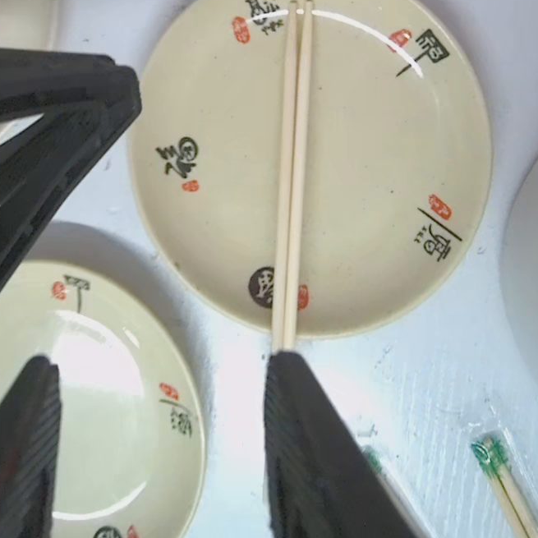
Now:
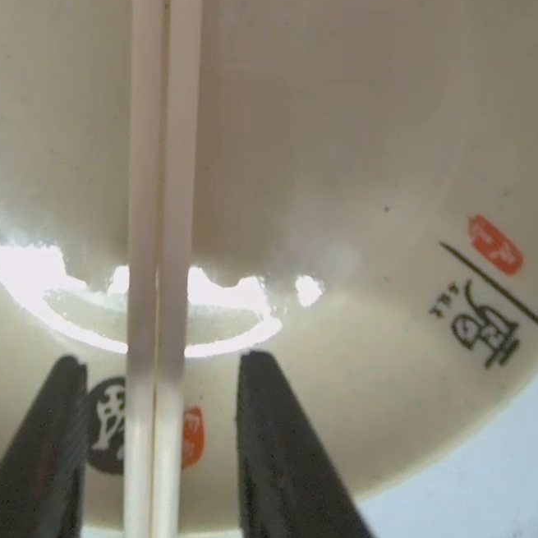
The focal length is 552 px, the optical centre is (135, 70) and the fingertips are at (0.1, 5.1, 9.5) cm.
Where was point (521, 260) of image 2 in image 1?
[450, 213]
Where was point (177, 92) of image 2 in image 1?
[298, 131]
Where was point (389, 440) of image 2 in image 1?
[395, 296]
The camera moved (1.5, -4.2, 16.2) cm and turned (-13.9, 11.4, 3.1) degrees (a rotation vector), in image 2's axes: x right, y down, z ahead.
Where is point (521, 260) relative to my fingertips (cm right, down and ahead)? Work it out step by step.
Match in image 1: (450, 213)
Lens distortion: small
With the camera's turn undone = (450, 213) rotated by (13.9, -11.4, -3.1) degrees = (314, 57)
Shift in x = 314 - 521 = -207 px
Pixels from centre = 314 - 135 = 179 px
Depth = (focal length × move right - pixels from centre × move ahead) / shift = (552 × 1.5 - 179 × 16.2) / (-207) = (828 - 2899.8) / (-207) = -2071.8 / (-207) = 10.0 cm
Right of the camera ≈ 7.0 cm
Down from the camera ≈ 3.2 cm
From the fingertips = (right, down, depth) - fingertips = (7.0, 3.2, 10.0) - (0.1, 5.1, 9.5) = (6.9, -1.9, 0.5) cm
Would the fingertips close on that exact spot? no
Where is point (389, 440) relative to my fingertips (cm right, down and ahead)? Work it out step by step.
Match in image 1: (395, 296)
Lens distortion: small
With the camera's turn undone = (395, 296) rotated by (13.9, -11.4, -3.1) degrees = (266, 132)
Shift in y = 132 - 440 = -308 px
Pixels from centre = 132 - 70 = 62 px
Depth = (focal length × move down - pixels from centre × move ahead) / shift = (552 × (-4.2) - 62 × 16.2) / (-308) = (-2318.4 - 1004.4) / (-308) = -3322.8 / (-308) = 10.8 cm
Right of the camera ≈ 4.9 cm
Down from the camera ≈ 6.8 cm
From the fingertips = (right, down, depth) - fingertips = (4.9, 6.8, 10.8) - (0.1, 5.1, 9.5) = (4.8, 1.7, 1.3) cm
Would the fingertips close on that exact spot? no
